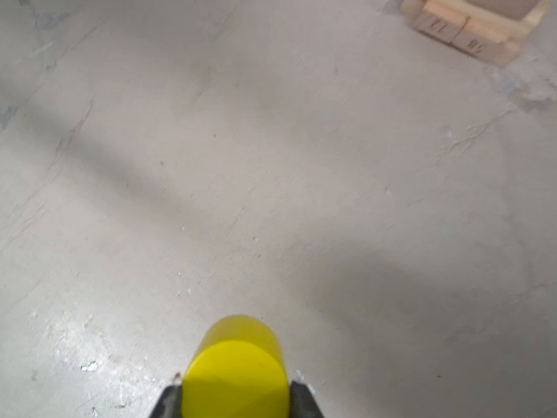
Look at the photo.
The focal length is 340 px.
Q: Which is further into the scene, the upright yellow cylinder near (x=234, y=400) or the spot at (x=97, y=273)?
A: The spot at (x=97, y=273)
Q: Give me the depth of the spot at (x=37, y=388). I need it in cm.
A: 18.8 centimeters
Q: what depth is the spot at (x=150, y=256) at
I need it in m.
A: 0.206 meters
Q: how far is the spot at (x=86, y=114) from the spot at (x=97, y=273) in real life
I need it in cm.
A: 10.0 centimeters
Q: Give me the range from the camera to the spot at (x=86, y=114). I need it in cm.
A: 21.9 centimeters
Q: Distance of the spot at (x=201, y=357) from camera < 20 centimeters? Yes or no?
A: Yes
